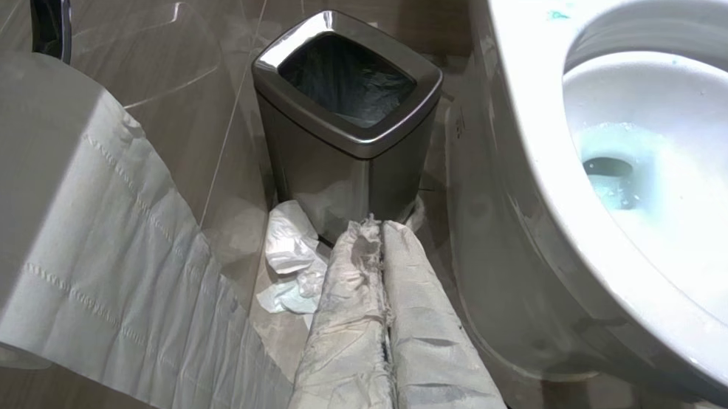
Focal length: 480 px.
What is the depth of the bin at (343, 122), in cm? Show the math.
True span ≈ 24.8 cm
Edge pixels: (266, 139), (436, 103)
Span in the image = √((436 − 266)² + (139 − 103)²) = 174 px
Depth = focal length × true span ÷ span in the image = 480 × 24.8 ÷ 174 = 68.4 cm
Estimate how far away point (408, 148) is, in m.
0.64
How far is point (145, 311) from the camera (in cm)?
22.5
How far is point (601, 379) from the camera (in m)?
0.70
